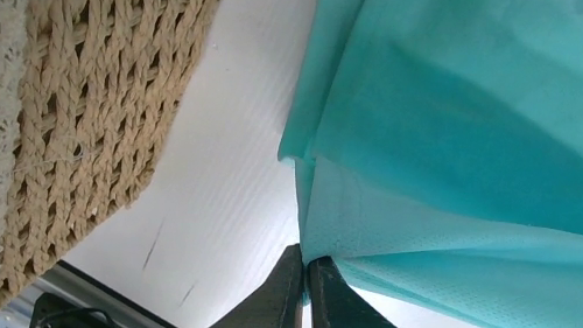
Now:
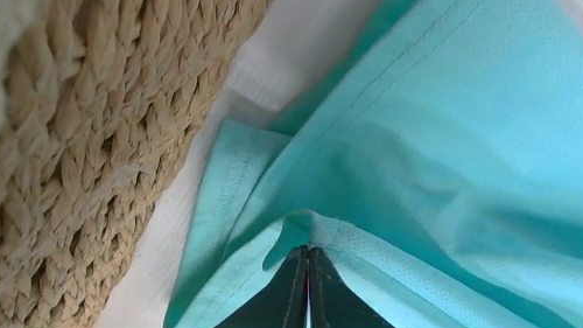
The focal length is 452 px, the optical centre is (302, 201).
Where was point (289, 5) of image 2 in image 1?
out of view
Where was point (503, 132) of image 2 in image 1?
out of view
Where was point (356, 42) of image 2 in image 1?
out of view
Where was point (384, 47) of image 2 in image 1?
out of view
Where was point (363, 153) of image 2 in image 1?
out of view
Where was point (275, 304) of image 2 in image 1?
on the gripper
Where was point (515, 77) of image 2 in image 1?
out of view
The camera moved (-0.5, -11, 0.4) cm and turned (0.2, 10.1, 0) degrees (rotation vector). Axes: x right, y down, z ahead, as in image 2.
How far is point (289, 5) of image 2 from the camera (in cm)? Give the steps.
Same point in image 1: out of view, so can't triangulate
Depth by eye ≈ 16.2 cm
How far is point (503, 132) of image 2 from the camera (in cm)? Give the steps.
Same point in image 1: out of view, so can't triangulate
Depth by eye ≈ 16.2 cm
